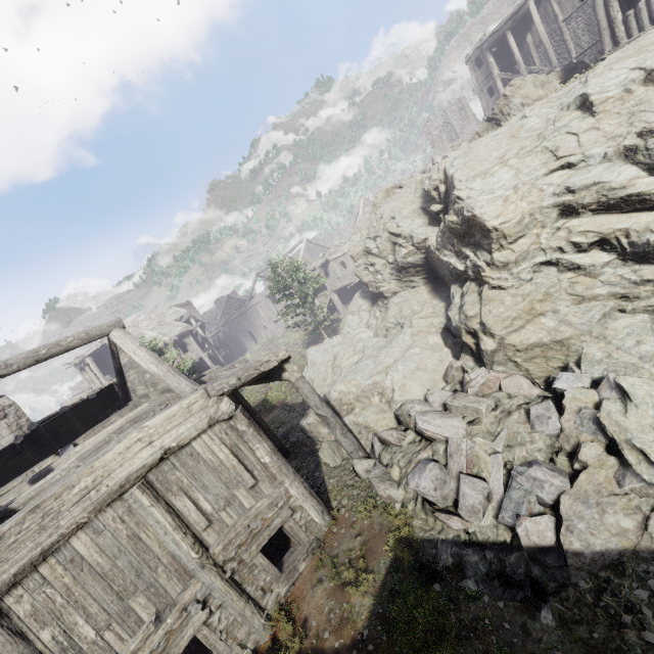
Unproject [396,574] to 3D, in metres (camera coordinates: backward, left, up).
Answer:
(-6.48, -1.39, -4.91)

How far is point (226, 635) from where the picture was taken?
654cm

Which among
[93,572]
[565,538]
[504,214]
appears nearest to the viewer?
[565,538]

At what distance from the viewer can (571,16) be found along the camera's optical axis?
2556 centimetres

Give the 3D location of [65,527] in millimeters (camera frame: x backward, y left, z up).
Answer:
(-5480, 4376, -3365)

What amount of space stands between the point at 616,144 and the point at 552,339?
4.20 metres

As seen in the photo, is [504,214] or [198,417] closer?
[198,417]

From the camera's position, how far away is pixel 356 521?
8125 mm

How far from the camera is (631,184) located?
6.50 metres

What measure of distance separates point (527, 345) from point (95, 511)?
31.3ft

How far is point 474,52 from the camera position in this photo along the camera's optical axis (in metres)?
30.8

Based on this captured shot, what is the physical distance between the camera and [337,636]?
20.2 feet

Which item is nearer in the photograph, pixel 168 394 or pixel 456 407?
pixel 456 407

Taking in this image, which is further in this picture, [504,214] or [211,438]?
[504,214]

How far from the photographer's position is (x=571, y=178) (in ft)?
23.8

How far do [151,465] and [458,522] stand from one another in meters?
6.00

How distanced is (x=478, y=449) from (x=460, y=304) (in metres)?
4.53

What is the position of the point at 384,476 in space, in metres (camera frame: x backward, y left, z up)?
(-8.28, -1.46, -3.79)

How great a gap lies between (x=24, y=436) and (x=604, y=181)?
56.0 feet

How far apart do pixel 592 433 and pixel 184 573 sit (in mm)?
8151

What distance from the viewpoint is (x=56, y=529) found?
5.42 metres

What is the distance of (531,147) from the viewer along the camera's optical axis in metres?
8.20

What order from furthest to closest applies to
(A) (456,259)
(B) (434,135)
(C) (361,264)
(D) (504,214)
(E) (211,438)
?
(B) (434,135) > (C) (361,264) > (A) (456,259) > (D) (504,214) > (E) (211,438)
